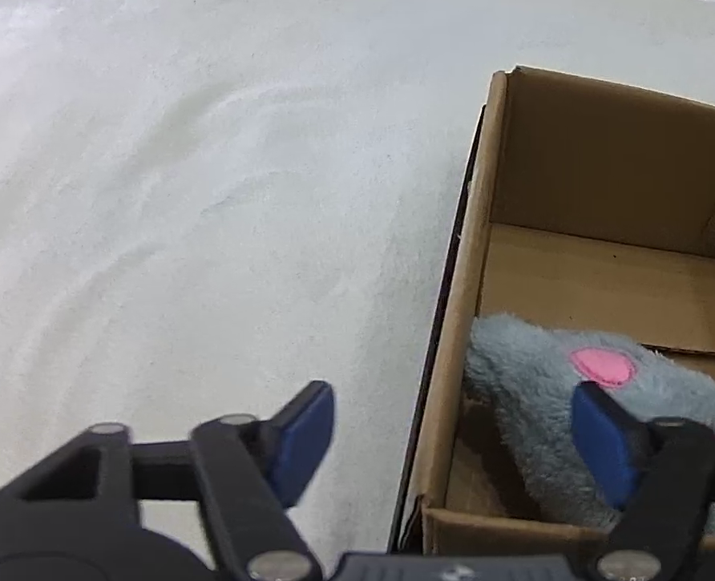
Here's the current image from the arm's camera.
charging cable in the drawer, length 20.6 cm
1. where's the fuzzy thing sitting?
inside the cardboard box
2. What's the camera depth reading for the shaggy grey paw plush at (543,382)?
17.4 centimetres
3. Depth estimate for pixel (611,422), please.
10.4 centimetres
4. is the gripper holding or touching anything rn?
It doesn't look like it's gripping anything; the jaws are open, though one is right over the fuzzy grey item.
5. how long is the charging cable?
20.6 cm
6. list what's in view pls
A cardboard box, a fuzzy grey-blue plush with a pink patch, a white cloth-like surface, and a black gripper with blue pads.
